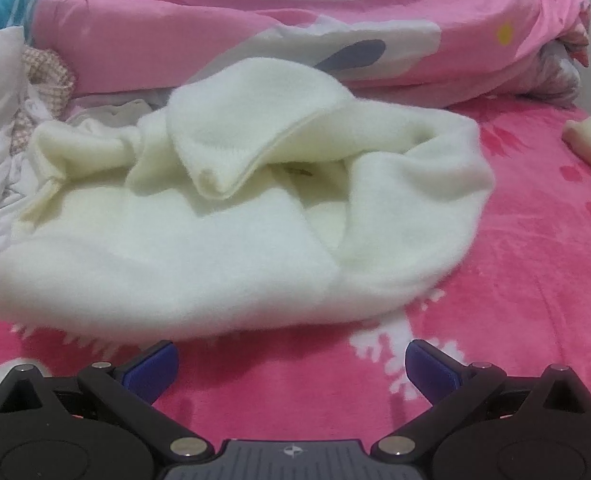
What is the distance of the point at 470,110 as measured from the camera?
497 mm

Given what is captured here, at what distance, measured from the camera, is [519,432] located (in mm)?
53

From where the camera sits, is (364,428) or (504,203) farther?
(504,203)

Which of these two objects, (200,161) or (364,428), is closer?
(364,428)

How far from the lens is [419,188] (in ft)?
0.901

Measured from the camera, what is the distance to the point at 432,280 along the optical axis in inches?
8.53

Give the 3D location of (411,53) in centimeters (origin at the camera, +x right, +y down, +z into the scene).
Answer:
(13.8, -22.5, 36.9)

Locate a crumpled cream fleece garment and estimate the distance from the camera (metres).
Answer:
(220, 218), 0.254 metres

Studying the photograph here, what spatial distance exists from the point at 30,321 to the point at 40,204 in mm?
162

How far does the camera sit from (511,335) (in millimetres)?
189

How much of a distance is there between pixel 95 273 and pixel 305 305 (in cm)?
10.6

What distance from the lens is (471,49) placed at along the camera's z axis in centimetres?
40.0

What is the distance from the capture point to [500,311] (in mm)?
204

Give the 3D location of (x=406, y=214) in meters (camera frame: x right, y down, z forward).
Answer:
(0.083, -0.019, 0.256)

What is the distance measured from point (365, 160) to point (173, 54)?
26.1cm

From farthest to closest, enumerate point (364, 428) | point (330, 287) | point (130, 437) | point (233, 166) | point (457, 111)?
point (457, 111), point (233, 166), point (330, 287), point (364, 428), point (130, 437)

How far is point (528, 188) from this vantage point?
1.093 feet

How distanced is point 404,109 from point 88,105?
0.410 metres
